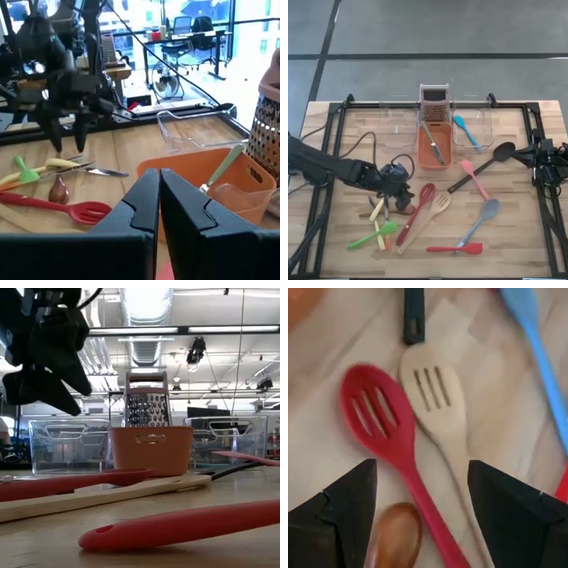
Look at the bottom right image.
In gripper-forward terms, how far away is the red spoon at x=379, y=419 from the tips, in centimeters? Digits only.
11.5
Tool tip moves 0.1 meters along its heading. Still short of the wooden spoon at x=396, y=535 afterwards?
No.
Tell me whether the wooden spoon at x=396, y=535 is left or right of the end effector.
left
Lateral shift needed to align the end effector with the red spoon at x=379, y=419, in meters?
left 0.028
